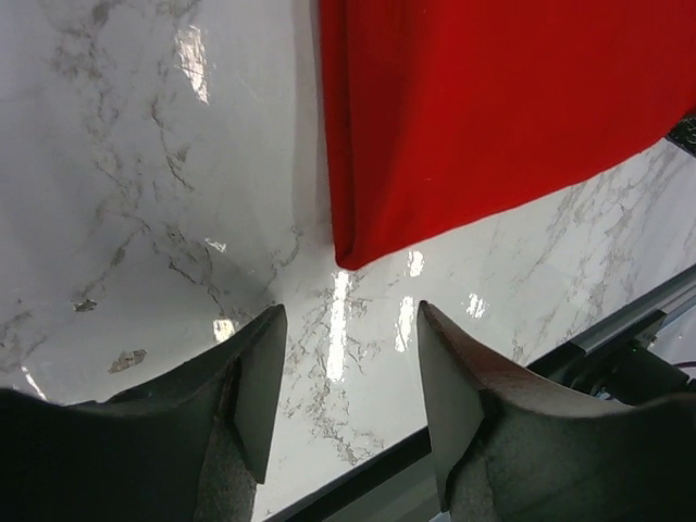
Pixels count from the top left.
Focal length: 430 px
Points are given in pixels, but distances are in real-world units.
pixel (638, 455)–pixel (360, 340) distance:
6 in
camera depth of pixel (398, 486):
12 in
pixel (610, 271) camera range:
13 in
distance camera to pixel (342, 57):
5 in
